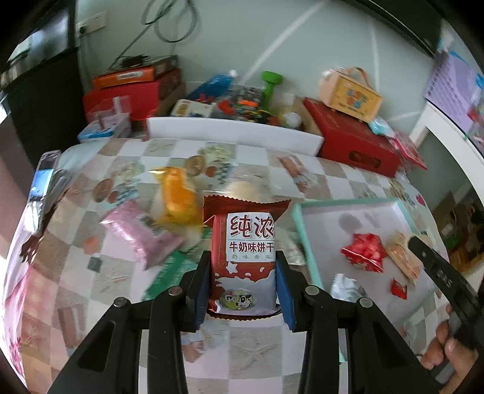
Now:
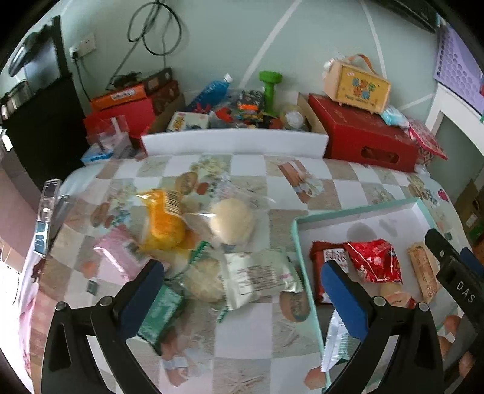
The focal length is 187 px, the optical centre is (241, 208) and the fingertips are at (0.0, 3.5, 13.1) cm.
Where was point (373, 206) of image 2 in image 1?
[358, 200]
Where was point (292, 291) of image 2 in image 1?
[296, 264]
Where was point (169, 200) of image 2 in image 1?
[185, 178]
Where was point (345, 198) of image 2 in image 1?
[336, 191]
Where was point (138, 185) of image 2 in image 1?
[145, 163]
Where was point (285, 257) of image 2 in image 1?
[288, 236]
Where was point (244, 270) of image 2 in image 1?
[259, 243]
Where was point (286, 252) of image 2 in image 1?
[289, 232]
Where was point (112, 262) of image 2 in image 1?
[124, 236]
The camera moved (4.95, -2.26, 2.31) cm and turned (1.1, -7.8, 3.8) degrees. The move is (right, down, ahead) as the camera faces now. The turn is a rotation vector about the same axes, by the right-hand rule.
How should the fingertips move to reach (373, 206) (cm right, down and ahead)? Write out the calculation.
Same point in image 1: (358, 200)
Lens distortion: significant, but it mostly cancels in the depth
With the camera's turn undone = (358, 200) rotated by (-1.1, 7.8, -3.8) degrees = (396, 194)
Parallax in x = 396 − 373 = 23 px
Pixels from centre = 396 − 241 = 155 px
Depth = (focal length × move right − pixels from centre × move ahead) / parallax = (187 × 4.95 − 155 × 2.31) / 23 = (925.65 − 358.05) / 23 = 567.6 / 23 = 24.7 cm
Right of the camera ≈ 21.4 cm
Down from the camera ≈ -0.4 cm
Offset = (right, down, depth) − fingertips = (21.4, -0.4, 24.7) − (0.0, 3.5, 13.1) = (21.4, -3.9, 11.6) cm
If I closed now, would that point be between the fingertips? no
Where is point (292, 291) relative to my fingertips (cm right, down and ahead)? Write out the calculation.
Same point in image 1: (296, 264)
Lens distortion: significant, but it mostly cancels in the depth
With the camera's turn undone = (296, 264) rotated by (-1.1, 7.8, -3.8) degrees = (329, 266)
Parallax in x = 329 − 292 = 37 px
Pixels from centre = 329 − 241 = 88 px
Depth = (focal length × move right − pixels from centre × move ahead) / parallax = (187 × 4.95 − 88 × 2.31) / 37 = (925.65 − 203.28) / 37 = 722.37 / 37 = 19.5 cm
Right of the camera ≈ 5.9 cm
Down from the camera ≈ 9.6 cm
Offset = (right, down, depth) − fingertips = (5.9, 9.6, 19.5) − (0.0, 3.5, 13.1) = (5.9, 6.1, 6.4) cm
If I closed now, would that point be between the fingertips? no
